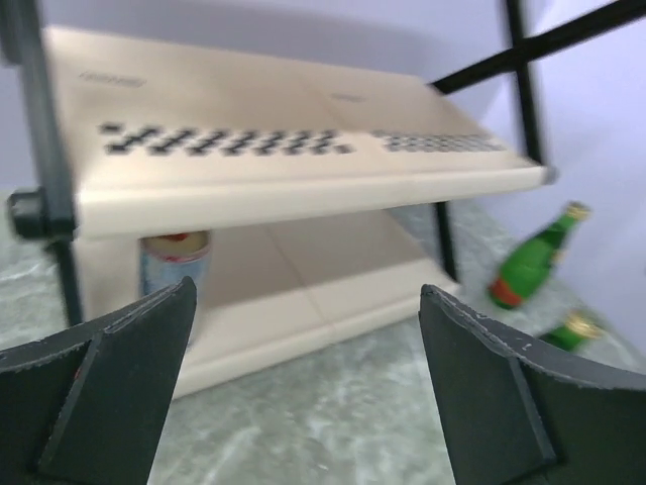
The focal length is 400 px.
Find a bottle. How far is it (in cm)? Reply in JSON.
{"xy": [528, 267], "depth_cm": 56.5}
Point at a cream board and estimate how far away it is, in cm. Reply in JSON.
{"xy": [330, 138], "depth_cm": 33.7}
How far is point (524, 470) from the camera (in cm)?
7.4
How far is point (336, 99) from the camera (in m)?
0.410
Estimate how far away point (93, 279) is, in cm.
40.1
